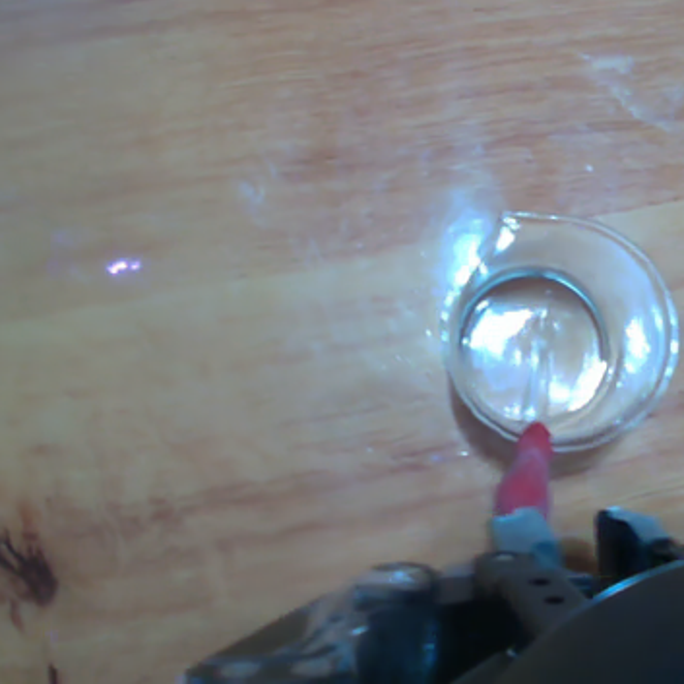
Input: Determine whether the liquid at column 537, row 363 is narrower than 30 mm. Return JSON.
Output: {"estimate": false}
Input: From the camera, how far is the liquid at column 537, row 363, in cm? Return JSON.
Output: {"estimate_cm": 34.7}
